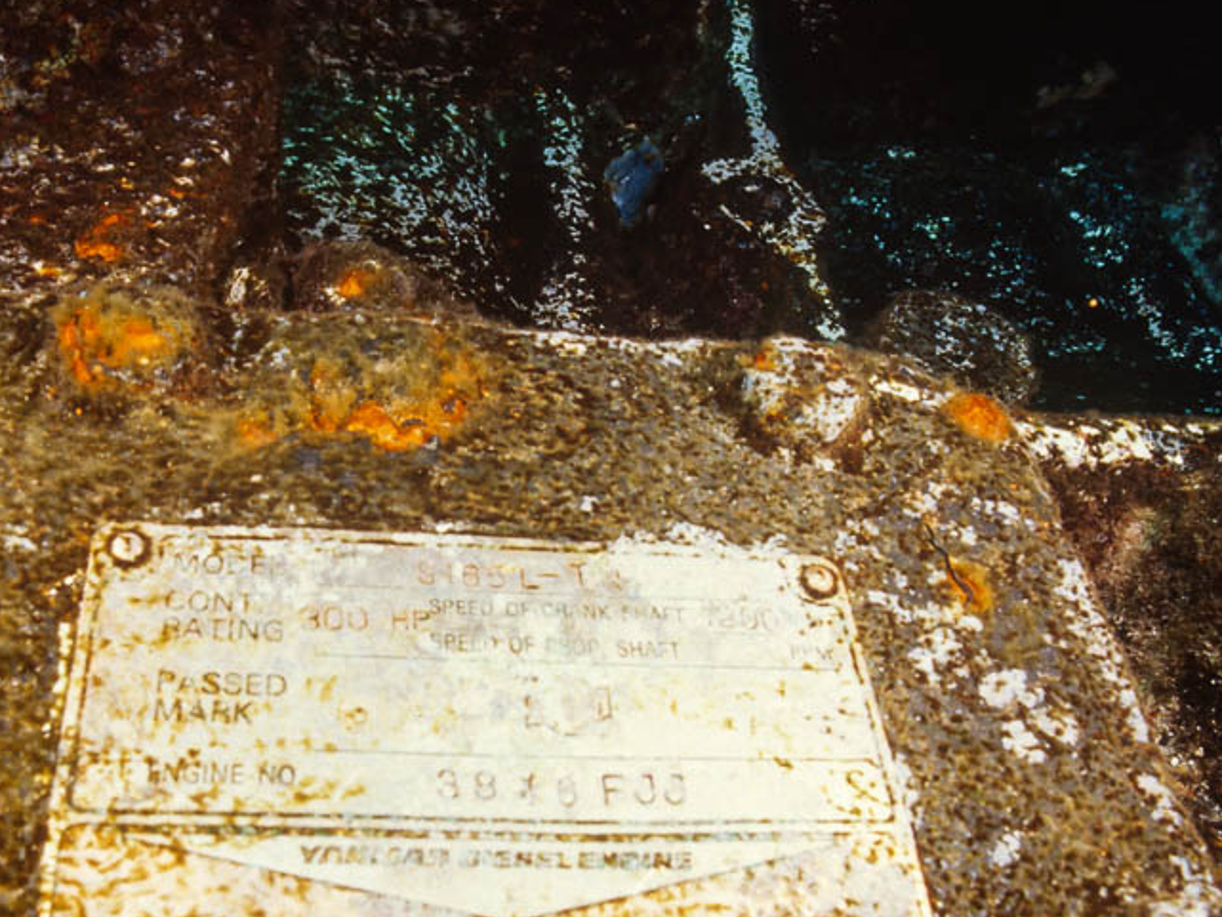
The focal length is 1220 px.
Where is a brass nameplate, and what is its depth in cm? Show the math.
Pixel: (475, 795)
Edges: (58, 778), (906, 818)
Apparent size = √((906 - 58)² + (818 - 778)²) = 849 px
Real size ≈ 12.5 cm
Distance = focal length · real size / apparent size = 1220 · 12.5 / 849 = 18.0 cm
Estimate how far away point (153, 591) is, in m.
0.189
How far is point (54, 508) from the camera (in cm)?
19.6
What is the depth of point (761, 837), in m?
0.183
